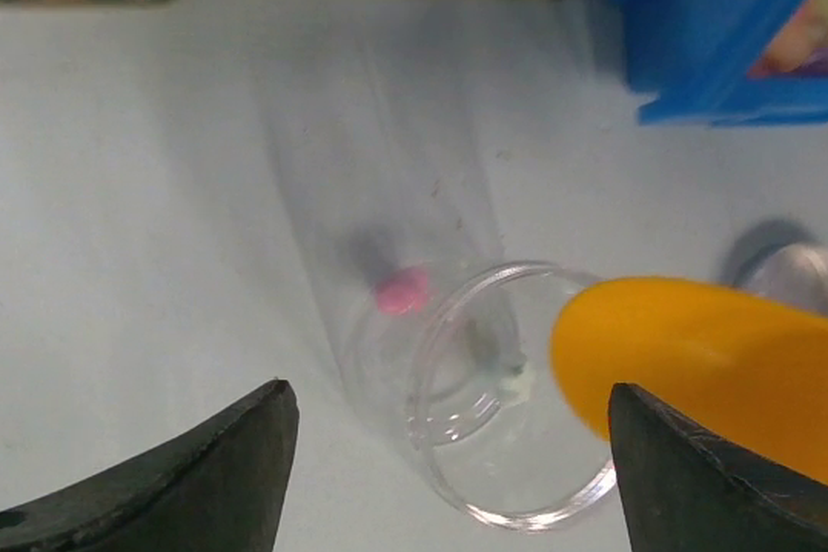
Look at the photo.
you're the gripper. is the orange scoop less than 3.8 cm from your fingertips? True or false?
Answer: false
